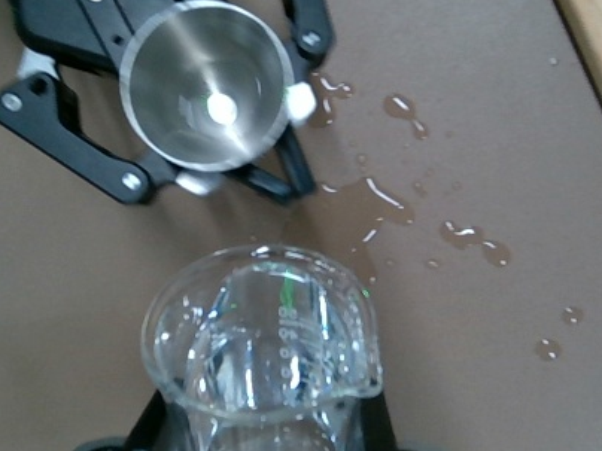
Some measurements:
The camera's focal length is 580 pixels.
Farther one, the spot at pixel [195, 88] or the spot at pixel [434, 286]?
the spot at pixel [434, 286]
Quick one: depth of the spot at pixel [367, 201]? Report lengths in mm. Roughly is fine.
around 306 millimetres
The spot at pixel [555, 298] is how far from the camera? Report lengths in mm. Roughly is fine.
around 299 millimetres
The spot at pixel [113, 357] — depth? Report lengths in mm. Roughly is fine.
around 339 millimetres
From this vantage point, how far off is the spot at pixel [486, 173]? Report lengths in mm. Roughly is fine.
around 295 millimetres
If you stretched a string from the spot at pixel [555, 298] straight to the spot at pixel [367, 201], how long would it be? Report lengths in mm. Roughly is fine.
around 110 millimetres
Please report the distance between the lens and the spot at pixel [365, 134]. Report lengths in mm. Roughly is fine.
around 302 millimetres
